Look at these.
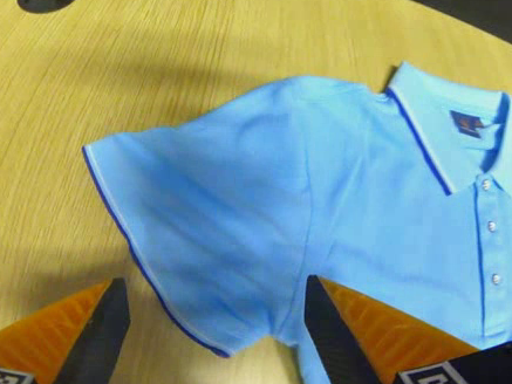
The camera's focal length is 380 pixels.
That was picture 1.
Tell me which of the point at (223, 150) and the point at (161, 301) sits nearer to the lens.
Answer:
The point at (161, 301).
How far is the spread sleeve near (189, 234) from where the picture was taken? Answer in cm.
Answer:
19.7 centimeters.
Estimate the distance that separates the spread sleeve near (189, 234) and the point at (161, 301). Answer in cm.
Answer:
4.4 centimeters.
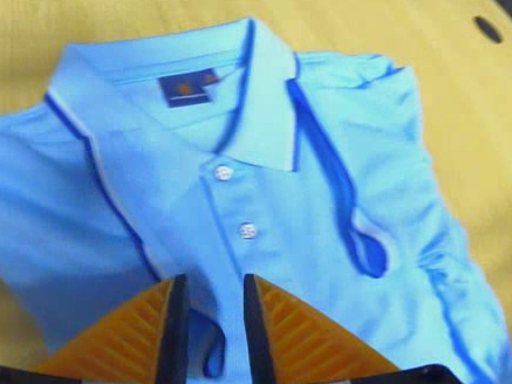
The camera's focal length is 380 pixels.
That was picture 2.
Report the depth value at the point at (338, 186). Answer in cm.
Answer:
23.1 centimeters.
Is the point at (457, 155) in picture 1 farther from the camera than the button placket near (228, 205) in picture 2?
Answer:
Yes.
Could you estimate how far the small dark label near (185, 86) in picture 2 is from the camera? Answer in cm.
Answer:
22.8 centimeters.
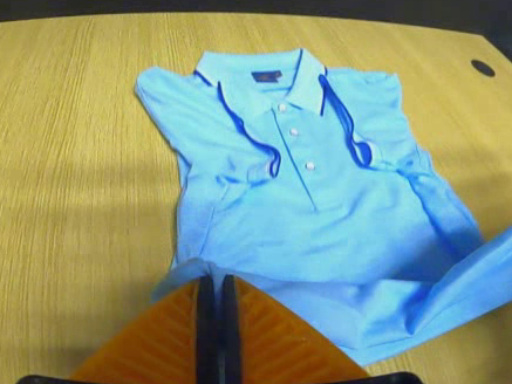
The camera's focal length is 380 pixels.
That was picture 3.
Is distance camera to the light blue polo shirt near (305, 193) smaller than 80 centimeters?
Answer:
Yes.
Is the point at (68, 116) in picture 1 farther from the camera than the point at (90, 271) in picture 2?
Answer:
Yes.
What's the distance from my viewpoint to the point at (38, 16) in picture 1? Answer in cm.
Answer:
23.0 centimeters.
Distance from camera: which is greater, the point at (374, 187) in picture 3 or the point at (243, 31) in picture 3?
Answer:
The point at (243, 31) in picture 3.
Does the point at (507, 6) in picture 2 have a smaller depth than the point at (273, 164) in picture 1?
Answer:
No.
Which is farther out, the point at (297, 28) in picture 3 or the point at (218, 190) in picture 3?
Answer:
The point at (297, 28) in picture 3.
